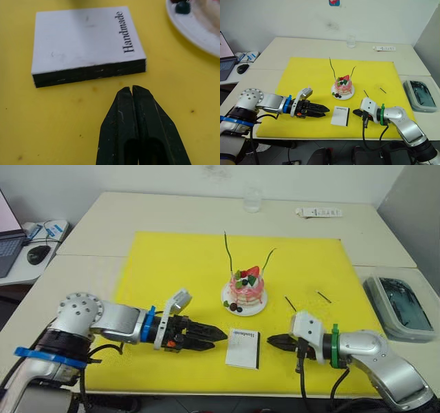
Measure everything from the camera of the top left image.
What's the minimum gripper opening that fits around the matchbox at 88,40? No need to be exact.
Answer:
Approx. 8 cm
